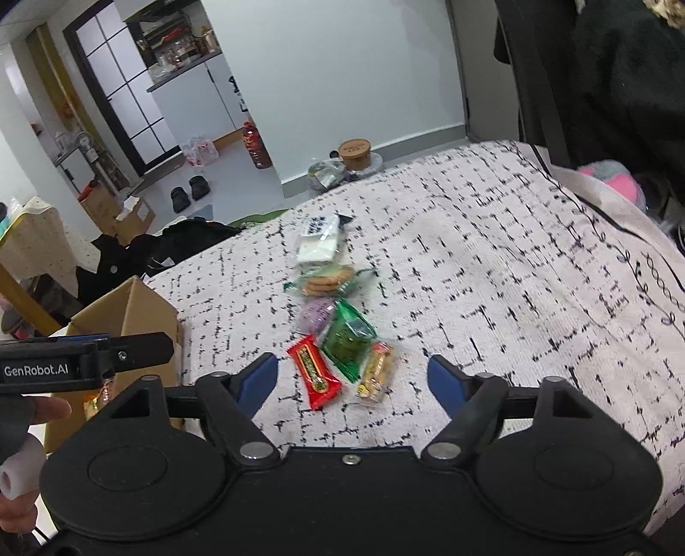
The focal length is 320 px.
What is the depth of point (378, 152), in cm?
137.5
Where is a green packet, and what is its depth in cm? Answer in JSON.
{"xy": [348, 338], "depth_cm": 26.0}
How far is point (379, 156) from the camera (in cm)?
129.6
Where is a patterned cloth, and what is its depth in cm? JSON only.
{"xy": [503, 276], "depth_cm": 25.9}
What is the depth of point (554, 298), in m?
0.224
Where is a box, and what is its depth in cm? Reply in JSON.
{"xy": [134, 224], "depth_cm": 159.3}
